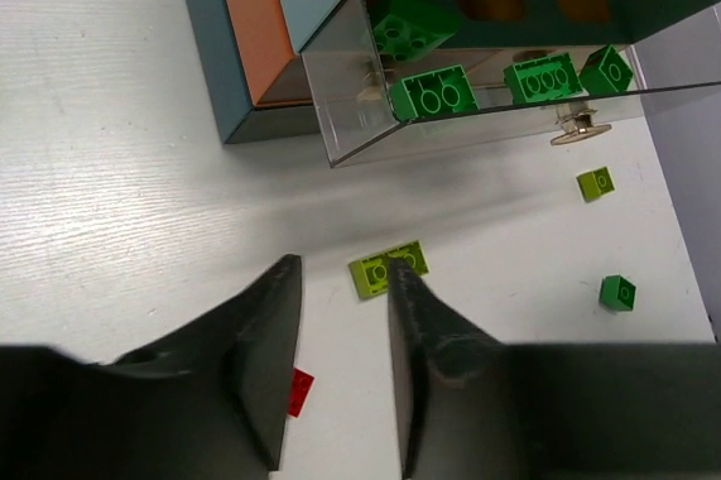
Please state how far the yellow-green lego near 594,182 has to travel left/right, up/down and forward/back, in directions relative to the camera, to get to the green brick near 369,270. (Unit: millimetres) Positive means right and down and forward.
(-272, 85, -170)
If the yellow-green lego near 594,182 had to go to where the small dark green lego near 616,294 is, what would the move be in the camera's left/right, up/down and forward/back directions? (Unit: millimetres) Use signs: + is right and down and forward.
(13, 130, -28)
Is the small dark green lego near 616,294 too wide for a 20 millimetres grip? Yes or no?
yes
